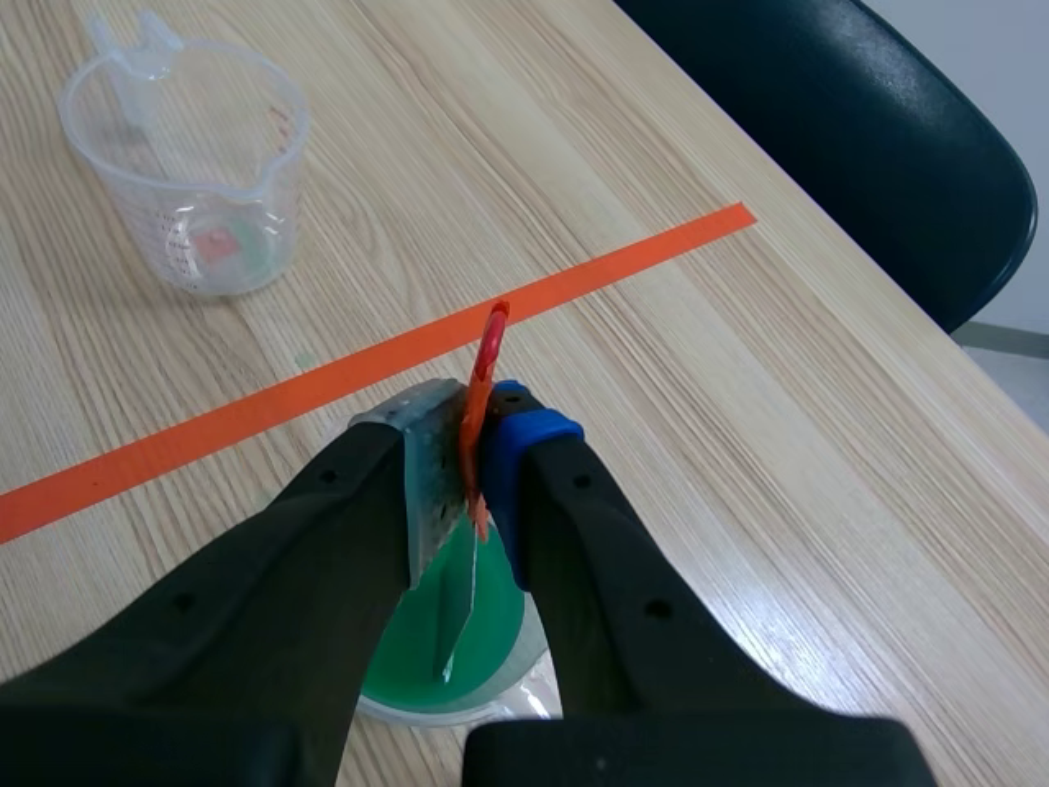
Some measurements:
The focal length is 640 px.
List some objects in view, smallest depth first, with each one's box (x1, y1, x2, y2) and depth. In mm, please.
- green cup: [359, 526, 547, 726]; 249 mm
- orange tape strip: [0, 203, 756, 543]; 254 mm
- clear plastic measuring cup: [59, 11, 308, 295]; 328 mm
- dark green chair: [616, 0, 1036, 331]; 475 mm

